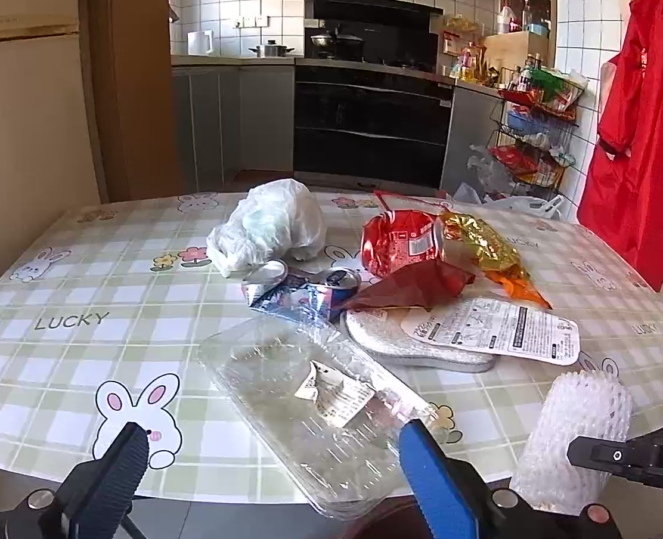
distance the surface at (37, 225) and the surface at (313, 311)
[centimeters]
57.3 cm
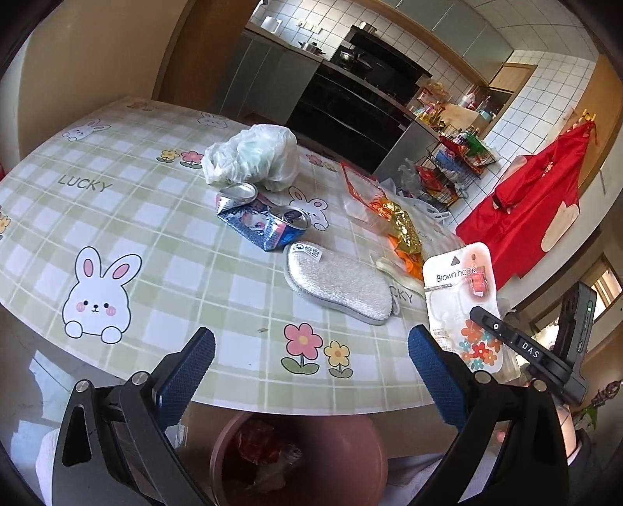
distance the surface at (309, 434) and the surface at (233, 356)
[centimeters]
34.2 cm
